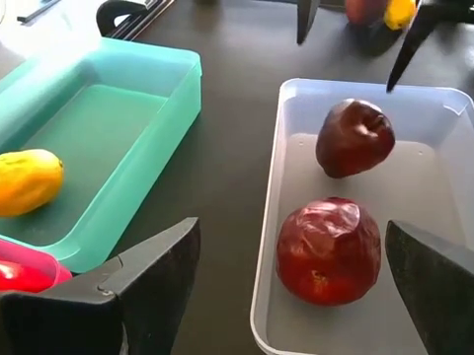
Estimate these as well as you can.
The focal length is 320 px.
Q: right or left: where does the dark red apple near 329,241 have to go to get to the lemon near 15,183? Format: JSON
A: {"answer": "left"}
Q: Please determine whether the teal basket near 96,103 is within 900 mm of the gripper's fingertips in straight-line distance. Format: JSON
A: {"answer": true}
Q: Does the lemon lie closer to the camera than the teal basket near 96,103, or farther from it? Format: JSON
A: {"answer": "closer"}
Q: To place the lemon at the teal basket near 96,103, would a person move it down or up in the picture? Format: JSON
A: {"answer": "up"}
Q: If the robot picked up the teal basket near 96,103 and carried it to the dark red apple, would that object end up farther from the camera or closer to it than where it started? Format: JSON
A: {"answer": "closer"}
